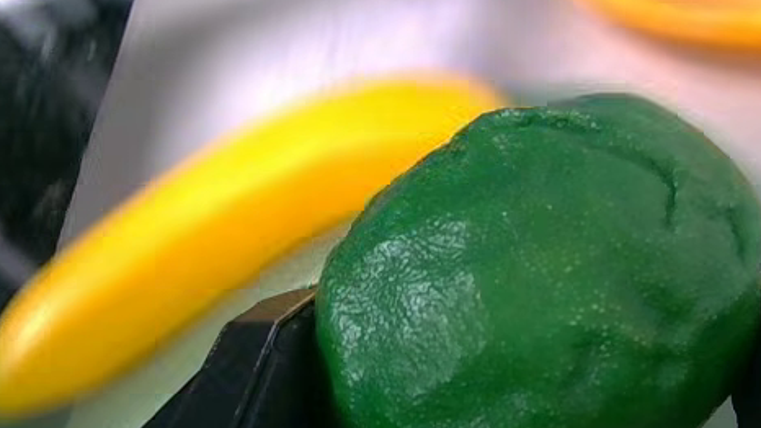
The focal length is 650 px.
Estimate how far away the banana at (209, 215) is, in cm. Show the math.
Actual span ~ 3.4 cm
Endpoints: (177, 169), (252, 278)
Span in pixels = sqrt((252 - 177)**2 + (278 - 169)**2) = 132 px
Distance = focal length * actual span / span in pixels = 650 * 3.4 / 132 = 16.7 cm
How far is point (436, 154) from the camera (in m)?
0.085
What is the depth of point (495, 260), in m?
0.070
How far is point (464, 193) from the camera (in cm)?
7.6
